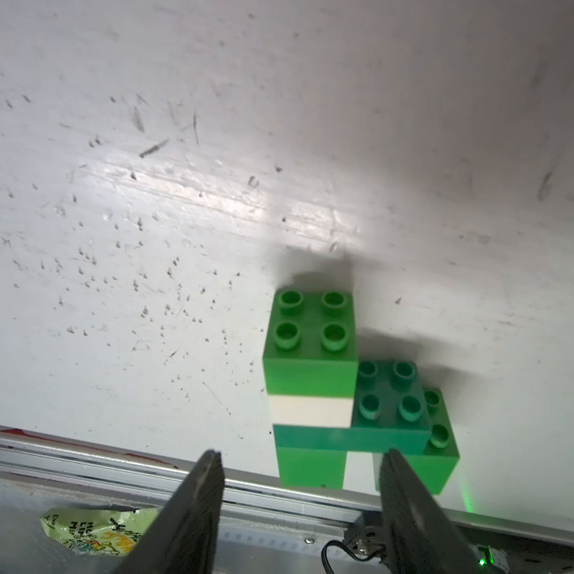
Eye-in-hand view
<question>Please report the distance between the fingertips and the bright green square lego brick at (312,345).
a) 2.1 cm b) 3.4 cm</question>
<answer>b</answer>
